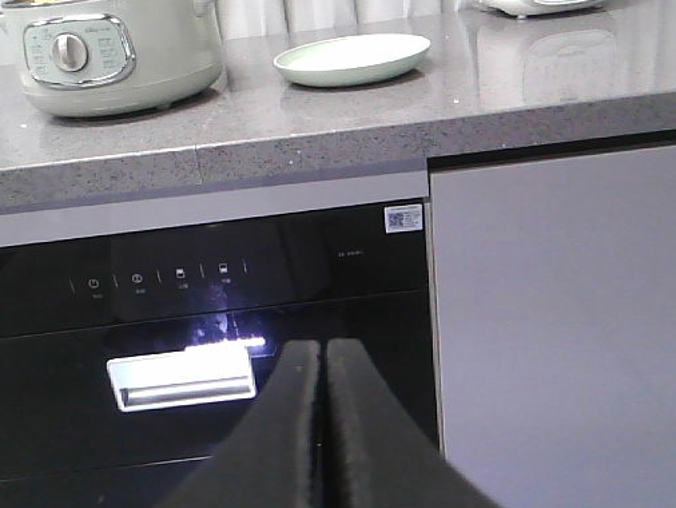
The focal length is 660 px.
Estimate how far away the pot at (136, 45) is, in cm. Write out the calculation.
True size ~ 25.4 cm
Edges: (16, 62), (218, 35)
Size in pixels = sqrt((218 - 16)**2 + (62 - 35)**2) = 204 px
Depth = focal length * true size / size in pixels = 660 * 25.4 / 204 = 82.2 cm
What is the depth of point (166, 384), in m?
0.80
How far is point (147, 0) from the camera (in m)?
0.75
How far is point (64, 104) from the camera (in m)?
0.78
